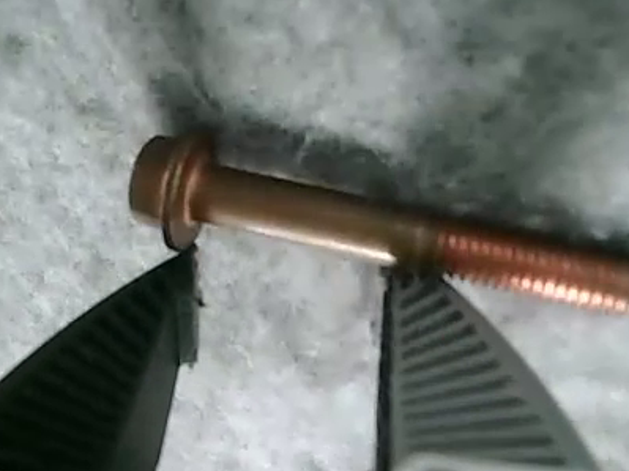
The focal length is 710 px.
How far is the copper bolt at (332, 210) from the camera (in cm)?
11.8
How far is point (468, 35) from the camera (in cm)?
10.2
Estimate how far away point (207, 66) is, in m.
0.125
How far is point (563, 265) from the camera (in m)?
0.114
